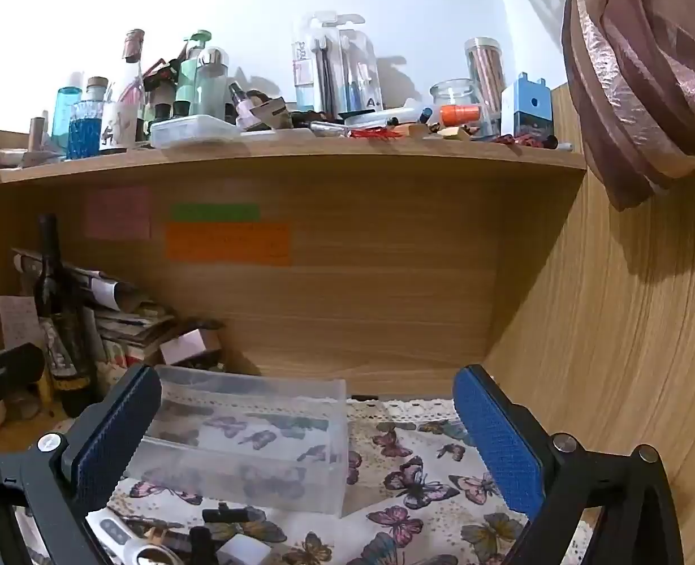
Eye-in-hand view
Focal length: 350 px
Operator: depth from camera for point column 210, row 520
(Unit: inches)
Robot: Approx. 10.1 inches
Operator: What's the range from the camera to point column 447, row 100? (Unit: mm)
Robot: Approx. 361 millimetres
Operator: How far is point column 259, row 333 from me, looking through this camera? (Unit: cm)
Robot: Approx. 53.7 centimetres
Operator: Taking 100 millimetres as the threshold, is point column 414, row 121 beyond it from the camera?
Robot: Yes
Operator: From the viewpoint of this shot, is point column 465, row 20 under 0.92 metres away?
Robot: Yes
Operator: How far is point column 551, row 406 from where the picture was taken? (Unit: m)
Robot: Approx. 0.320 metres
